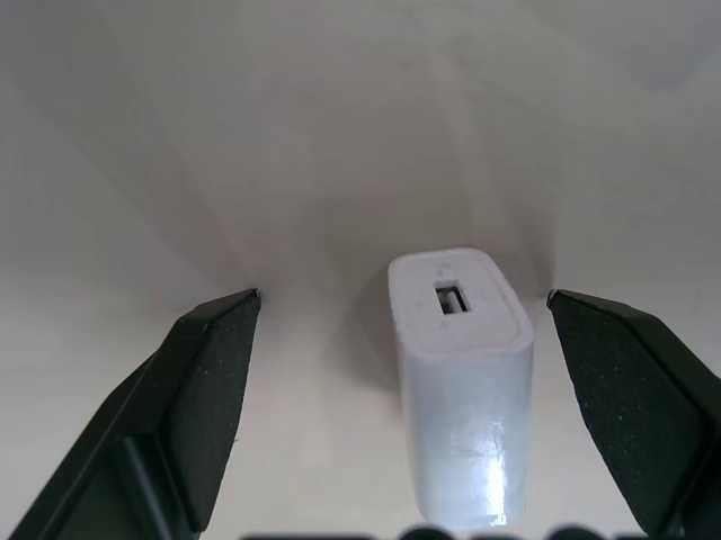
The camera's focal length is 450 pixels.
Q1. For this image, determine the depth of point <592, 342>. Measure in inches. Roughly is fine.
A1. 3 inches.

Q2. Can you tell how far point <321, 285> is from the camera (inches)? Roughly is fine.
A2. 4 inches.

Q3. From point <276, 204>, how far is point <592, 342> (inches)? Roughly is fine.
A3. 3 inches.

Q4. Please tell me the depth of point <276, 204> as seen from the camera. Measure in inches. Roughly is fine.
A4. 4 inches.

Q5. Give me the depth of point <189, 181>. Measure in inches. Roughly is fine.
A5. 3 inches.

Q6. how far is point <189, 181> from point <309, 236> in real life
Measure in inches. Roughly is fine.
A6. 1 inch.

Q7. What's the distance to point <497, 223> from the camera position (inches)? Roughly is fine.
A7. 4 inches.

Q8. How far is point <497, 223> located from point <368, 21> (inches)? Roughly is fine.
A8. 2 inches.

